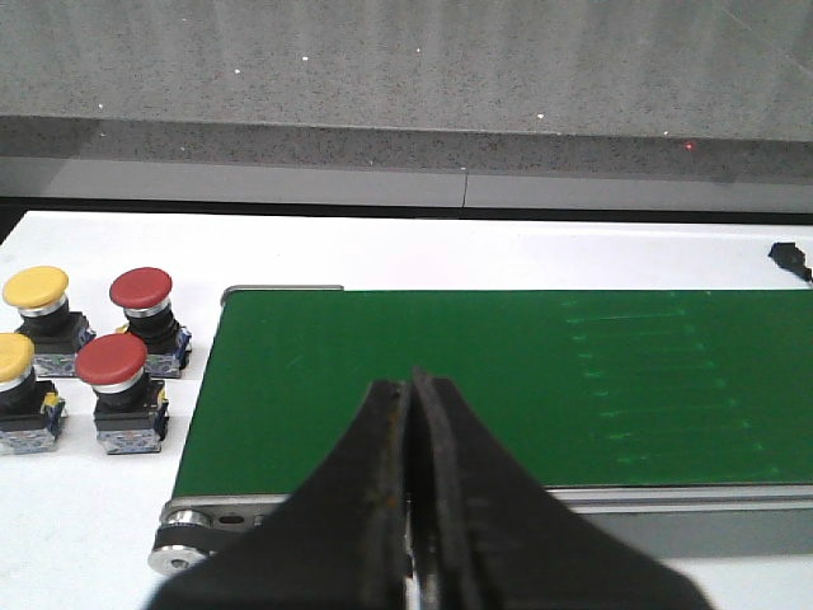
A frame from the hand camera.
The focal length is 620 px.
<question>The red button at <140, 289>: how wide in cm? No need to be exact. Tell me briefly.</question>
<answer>Width-wise, the red button at <140, 289> comes in at 4 centimeters.</answer>
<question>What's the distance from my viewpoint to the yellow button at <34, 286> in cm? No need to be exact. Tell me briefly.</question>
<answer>In camera coordinates, the yellow button at <34, 286> has a depth of 40 centimeters.</answer>
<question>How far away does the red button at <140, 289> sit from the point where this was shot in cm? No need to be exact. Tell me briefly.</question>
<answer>Looking through the camera, the red button at <140, 289> is about 40 centimeters away.</answer>
